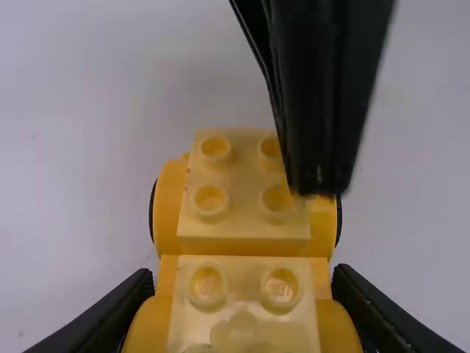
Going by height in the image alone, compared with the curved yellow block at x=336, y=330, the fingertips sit higher.
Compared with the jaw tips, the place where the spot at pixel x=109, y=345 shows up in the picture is lower.
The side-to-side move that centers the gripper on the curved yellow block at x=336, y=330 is 2 cm right.
